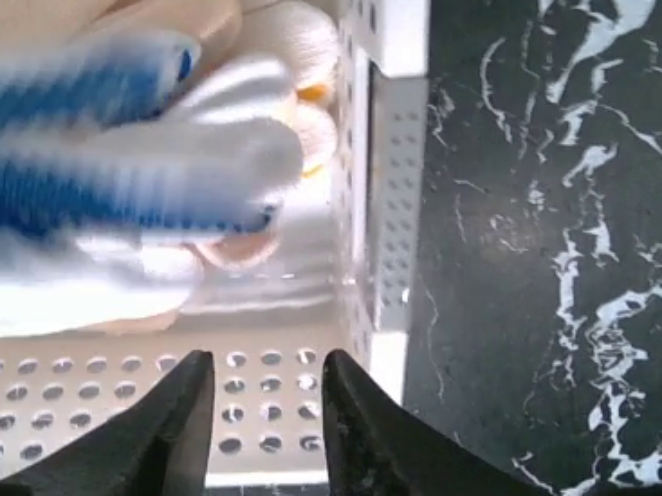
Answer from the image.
The range from the camera to the spot at column 484, row 386 is 34.8 centimeters.
Measured from the camera, the farther of the spot at column 197, row 383 and the spot at column 94, row 146 is the spot at column 94, row 146.
In the real scene, the spot at column 659, row 36 and the spot at column 94, row 146 are separated by 20.4 centimeters, point to point.
Comparing the spot at column 98, row 119 and the spot at column 190, row 468, the more distant object is the spot at column 98, row 119.
From where the picture was taken, the spot at column 590, row 175 is about 29.3 centimeters away.
